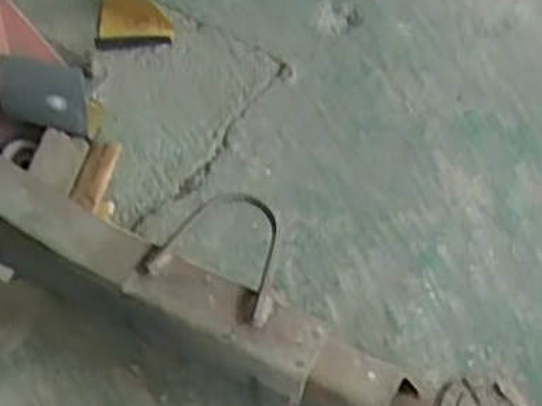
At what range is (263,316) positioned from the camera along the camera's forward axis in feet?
3.999

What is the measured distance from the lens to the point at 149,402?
1.279 m

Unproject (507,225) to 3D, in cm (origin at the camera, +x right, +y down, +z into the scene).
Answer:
(38.3, 3.7, 146.2)

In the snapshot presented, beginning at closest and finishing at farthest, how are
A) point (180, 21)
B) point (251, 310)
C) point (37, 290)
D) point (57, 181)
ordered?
point (251, 310)
point (37, 290)
point (57, 181)
point (180, 21)

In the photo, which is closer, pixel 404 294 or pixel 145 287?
pixel 145 287

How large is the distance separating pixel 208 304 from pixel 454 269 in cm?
42.6

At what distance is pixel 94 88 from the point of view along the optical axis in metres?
1.643

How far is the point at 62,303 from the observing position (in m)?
1.324

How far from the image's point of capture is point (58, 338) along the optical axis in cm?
131.2

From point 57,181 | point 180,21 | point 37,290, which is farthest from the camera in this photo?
point 180,21

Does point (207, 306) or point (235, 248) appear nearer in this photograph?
point (207, 306)

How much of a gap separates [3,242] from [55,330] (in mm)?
151

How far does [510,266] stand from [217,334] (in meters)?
0.485

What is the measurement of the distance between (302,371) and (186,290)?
197 mm

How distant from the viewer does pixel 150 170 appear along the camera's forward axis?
1592mm

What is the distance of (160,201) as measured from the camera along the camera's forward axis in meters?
1.506

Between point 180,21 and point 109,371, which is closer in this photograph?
point 109,371

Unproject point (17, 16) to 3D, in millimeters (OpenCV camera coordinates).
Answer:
(-422, -311, 1494)

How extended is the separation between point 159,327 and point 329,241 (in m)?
0.321

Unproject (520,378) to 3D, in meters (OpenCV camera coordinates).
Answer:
(0.365, 0.257, 1.314)

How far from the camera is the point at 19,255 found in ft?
4.358

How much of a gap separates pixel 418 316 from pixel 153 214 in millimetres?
466

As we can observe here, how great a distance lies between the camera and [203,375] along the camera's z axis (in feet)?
4.154
